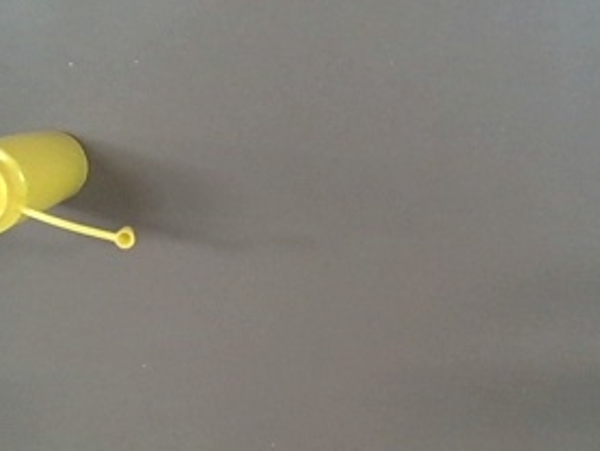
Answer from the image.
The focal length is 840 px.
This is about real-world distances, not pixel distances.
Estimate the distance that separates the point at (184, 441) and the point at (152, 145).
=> 8.3 in
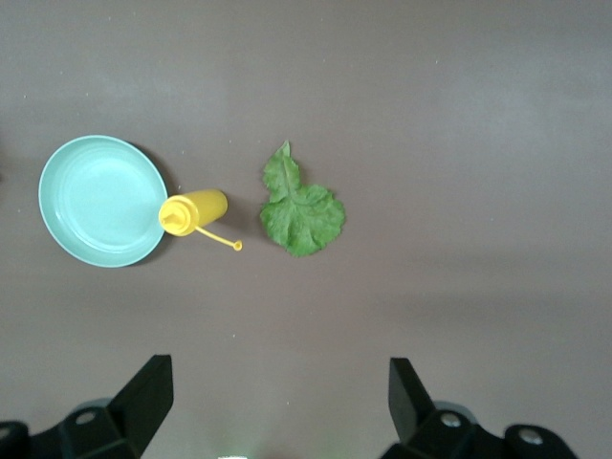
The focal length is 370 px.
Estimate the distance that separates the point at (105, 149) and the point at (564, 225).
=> 27.6 in
